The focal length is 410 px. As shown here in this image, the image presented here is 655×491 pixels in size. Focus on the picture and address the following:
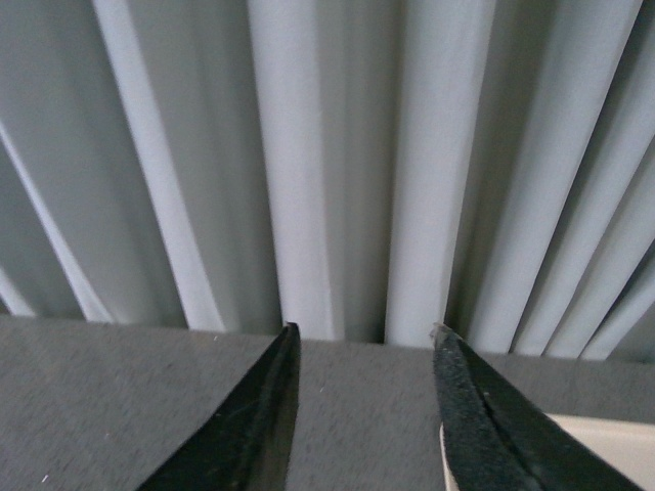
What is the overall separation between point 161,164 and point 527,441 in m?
0.39

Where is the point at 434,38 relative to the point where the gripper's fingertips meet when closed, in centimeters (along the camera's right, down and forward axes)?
(7.3, -18.4, 20.8)

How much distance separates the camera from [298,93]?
33.8 cm

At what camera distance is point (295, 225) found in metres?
0.42

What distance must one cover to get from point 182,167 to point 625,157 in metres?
0.39

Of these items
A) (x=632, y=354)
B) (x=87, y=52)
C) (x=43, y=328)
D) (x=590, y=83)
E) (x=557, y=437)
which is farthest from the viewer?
(x=43, y=328)

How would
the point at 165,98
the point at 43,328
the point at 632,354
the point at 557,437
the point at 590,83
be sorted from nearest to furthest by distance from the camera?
the point at 557,437 → the point at 590,83 → the point at 165,98 → the point at 632,354 → the point at 43,328

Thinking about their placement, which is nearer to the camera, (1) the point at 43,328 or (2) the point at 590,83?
(2) the point at 590,83

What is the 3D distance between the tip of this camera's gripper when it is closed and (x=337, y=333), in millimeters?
419

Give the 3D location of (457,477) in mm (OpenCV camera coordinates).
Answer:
(27, 46, 82)

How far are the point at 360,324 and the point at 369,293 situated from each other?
4.9 cm

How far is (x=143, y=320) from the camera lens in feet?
1.83

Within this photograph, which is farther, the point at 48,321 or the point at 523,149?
the point at 48,321

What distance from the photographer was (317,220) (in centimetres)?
41.0

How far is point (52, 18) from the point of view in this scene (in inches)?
13.87

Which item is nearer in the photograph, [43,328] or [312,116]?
[312,116]

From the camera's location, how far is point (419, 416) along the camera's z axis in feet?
1.38

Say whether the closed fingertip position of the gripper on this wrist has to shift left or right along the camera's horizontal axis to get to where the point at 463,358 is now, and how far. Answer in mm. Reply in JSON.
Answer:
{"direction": "right", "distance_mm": 19}

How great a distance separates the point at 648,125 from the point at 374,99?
0.22 m

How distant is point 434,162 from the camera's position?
366mm

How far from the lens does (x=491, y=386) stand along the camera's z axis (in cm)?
7.6

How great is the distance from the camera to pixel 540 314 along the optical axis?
17.74 inches

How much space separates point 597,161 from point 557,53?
0.330 feet

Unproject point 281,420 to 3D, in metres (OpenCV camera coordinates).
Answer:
(-0.008, 0.031, 0.076)

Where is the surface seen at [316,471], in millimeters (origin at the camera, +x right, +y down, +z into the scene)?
(-9, 201, 371)

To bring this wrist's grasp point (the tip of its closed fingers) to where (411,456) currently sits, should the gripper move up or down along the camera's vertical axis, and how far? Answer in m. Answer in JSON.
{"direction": "down", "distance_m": 0.172}

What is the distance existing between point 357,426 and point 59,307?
0.44 meters
